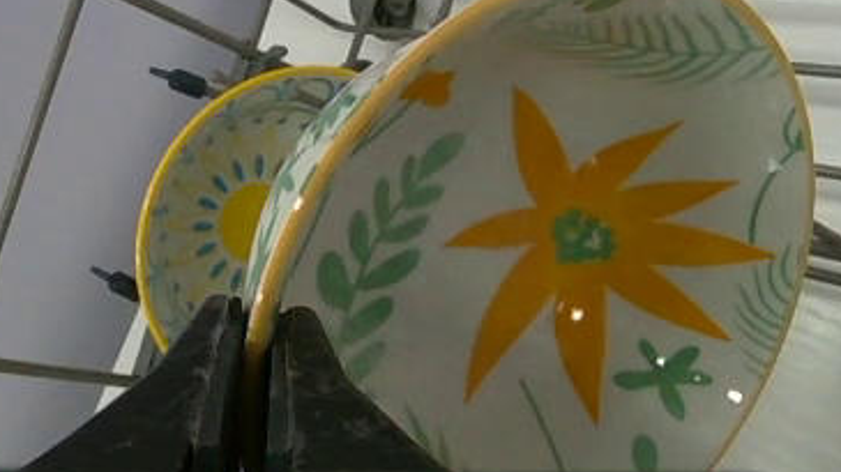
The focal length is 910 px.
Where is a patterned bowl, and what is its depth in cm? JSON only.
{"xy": [217, 169], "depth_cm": 33.1}
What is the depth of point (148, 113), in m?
0.51
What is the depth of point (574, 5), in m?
0.15
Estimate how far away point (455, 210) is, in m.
0.18
